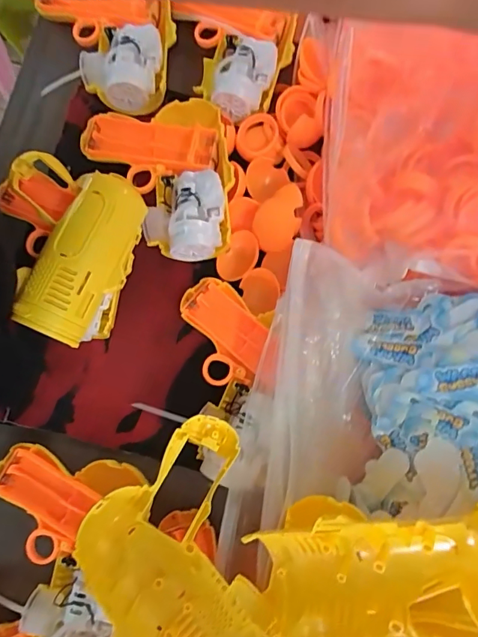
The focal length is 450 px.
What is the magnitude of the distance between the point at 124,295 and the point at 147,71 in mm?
188

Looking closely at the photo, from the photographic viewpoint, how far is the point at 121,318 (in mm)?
369

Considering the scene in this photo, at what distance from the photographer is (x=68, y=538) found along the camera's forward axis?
0.31m

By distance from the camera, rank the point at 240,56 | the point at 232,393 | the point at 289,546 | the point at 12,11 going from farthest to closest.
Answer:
the point at 12,11 > the point at 240,56 > the point at 232,393 > the point at 289,546

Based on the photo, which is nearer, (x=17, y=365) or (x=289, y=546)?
(x=289, y=546)

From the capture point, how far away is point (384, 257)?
329 millimetres

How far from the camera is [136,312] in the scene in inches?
14.54

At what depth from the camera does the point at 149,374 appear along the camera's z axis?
1.215ft

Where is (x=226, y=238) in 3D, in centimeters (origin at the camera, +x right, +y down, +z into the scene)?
(-1.0, -6.4, 36.2)

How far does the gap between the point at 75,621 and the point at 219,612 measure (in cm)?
9.9

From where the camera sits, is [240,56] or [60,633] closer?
[60,633]

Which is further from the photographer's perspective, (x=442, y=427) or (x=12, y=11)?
(x=12, y=11)

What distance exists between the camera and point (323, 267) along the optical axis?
30.3cm

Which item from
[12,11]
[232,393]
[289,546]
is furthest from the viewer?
[12,11]

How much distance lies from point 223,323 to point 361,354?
0.11 metres

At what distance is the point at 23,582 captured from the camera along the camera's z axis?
1.070ft

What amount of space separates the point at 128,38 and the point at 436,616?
18.36 inches

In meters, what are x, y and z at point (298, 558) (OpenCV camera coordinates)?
(0.036, 0.145, 0.265)

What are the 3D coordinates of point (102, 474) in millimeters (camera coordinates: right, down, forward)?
(-100, 115, 325)

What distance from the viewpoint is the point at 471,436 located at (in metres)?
0.26

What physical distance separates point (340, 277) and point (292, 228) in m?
0.09

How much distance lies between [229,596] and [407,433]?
0.15 meters

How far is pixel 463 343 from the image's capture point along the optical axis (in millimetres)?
279
